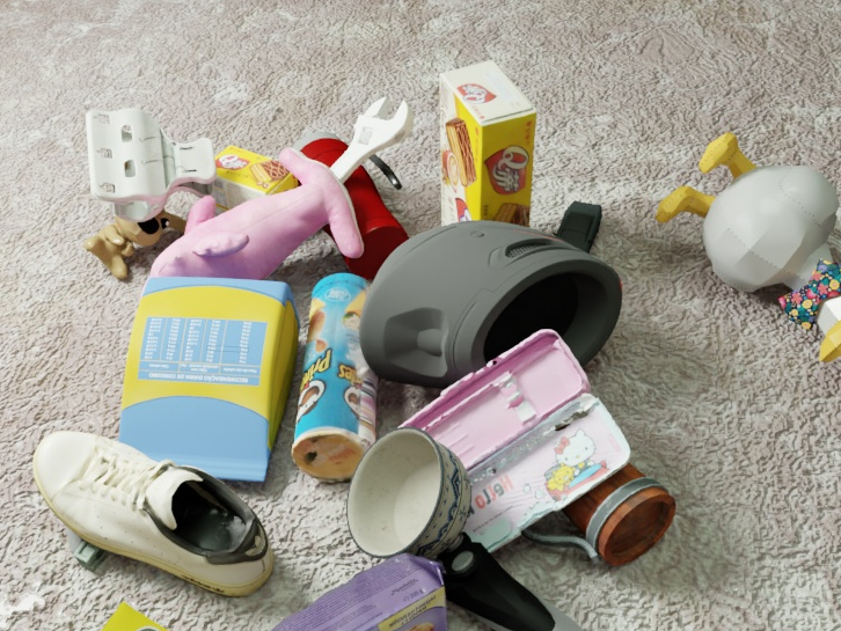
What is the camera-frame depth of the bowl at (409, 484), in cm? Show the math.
Edges: (410, 427), (410, 553)
Real size parallel to the image plane ~ 10.9 cm
Apparent size = 553 - 427 = 126 px
Focal length ~ 1060 px
Depth = focal length * real size / apparent size = 1060 * 10.9 / 126 = 91.7 cm
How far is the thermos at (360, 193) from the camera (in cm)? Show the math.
Edges: (305, 137), (374, 276)
Real size parallel to the image plane ~ 18.4 cm
Apparent size = sqrt((374 - 305)**2 + (276 - 137)**2) = 155 px
Depth = focal length * real size / apparent size = 1060 * 18.4 / 155 = 125.8 cm
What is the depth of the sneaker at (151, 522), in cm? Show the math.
Edges: (32, 462), (273, 556)
Real size parallel to the image plane ~ 22.6 cm
Apparent size = sqrt((273 - 32)**2 + (556 - 462)**2) = 259 px
Depth = focal length * real size / apparent size = 1060 * 22.6 / 259 = 92.5 cm
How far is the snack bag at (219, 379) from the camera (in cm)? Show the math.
Edges: (216, 277), (216, 477)
Real size parallel to the image plane ~ 20.1 cm
Apparent size = 477 - 277 = 200 px
Depth = focal length * real size / apparent size = 1060 * 20.1 / 200 = 106.5 cm
